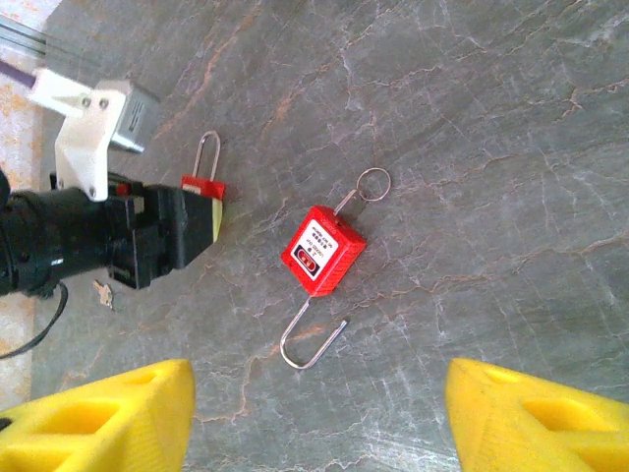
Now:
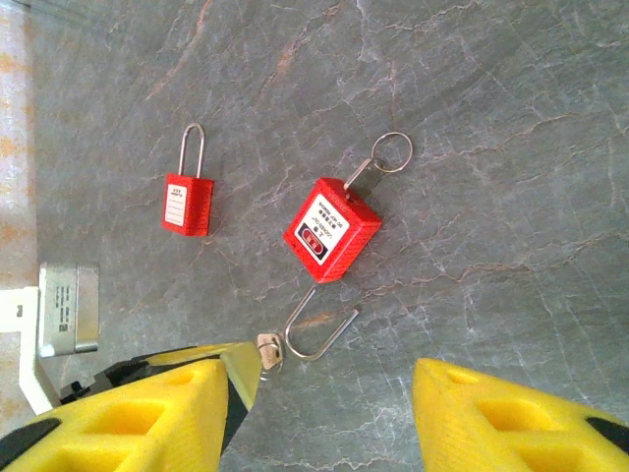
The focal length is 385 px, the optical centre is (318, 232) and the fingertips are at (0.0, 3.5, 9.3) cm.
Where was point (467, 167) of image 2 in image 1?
[435, 196]
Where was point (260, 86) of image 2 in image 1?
[261, 128]
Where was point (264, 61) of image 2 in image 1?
[265, 107]
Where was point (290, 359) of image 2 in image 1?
[285, 369]
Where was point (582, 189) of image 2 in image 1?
[524, 213]
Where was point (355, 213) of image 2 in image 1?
[343, 235]
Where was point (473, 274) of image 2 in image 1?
[442, 285]
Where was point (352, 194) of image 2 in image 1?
[340, 219]
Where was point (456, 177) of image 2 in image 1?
[426, 204]
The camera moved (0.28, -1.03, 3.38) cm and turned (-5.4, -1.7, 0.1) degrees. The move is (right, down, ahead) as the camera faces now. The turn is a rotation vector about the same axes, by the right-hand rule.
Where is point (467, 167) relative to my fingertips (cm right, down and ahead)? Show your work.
Match in image 1: (435, 196)
Lens distortion: small
Without the rotation = (435, 196) rotated by (5.4, 1.7, -0.1) degrees = (449, 158)
Shift in x = 449 - 467 = -18 px
Pixels from centre = 449 - 318 = 131 px
Depth = (focal length · move right - pixels from centre · move ahead) / shift = (385 · 0.28 - 131 · 3.38) / (-18) = (107.8 - 442.78) / (-18) = -334.98 / (-18) = 18.6 cm
Right of the camera = (x - centre x) · depth / focal length = (467 - 318) · 18.6 / 385 = 7.2 cm
Down from the camera = (y - centre y) · depth / focal length = (167 - 232) · 18.6 / 385 = -3.1 cm
Offset = (right, down, depth) - fingertips = (7.2, -3.1, 18.6) - (0.0, 3.5, 9.3) = (7.2, -6.6, 9.3) cm
If I closed now, would that point be between the fingertips? no
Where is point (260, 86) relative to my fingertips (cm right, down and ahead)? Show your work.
Match in image 1: (261, 128)
Lens distortion: small, but the parallax is too slight for a reliable depth
Depth by eye ≈ 26.8 cm
Right of the camera = (x - centre x) · depth / focal length = (260 - 318) · 26.8 / 385 = -4.0 cm
Down from the camera = (y - centre y) · depth / focal length = (86 - 232) · 26.8 / 385 = -10.2 cm
Offset = (right, down, depth) - fingertips = (-4.0, -10.2, 26.8) - (0.0, 3.5, 9.3) = (-4.0, -13.7, 17.5) cm
If I closed now, would that point be between the fingertips? no
